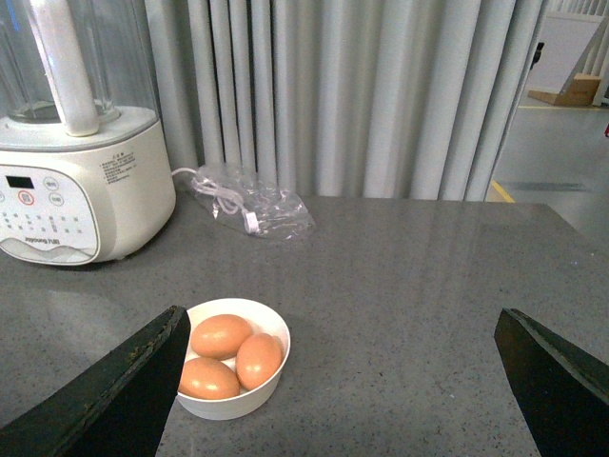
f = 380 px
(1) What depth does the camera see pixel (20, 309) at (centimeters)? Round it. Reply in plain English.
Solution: The camera is separated from pixel (20, 309) by 44 cm.
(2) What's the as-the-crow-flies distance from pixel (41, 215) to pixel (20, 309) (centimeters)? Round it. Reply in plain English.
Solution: From pixel (41, 215) to pixel (20, 309) it is 11 cm.
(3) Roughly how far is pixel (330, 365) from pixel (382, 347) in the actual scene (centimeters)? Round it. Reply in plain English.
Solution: Going straight from pixel (330, 365) to pixel (382, 347) covers 6 cm.
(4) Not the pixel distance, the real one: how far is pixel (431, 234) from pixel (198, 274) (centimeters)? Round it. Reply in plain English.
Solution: The vector from pixel (431, 234) to pixel (198, 274) has a length of 37 cm.
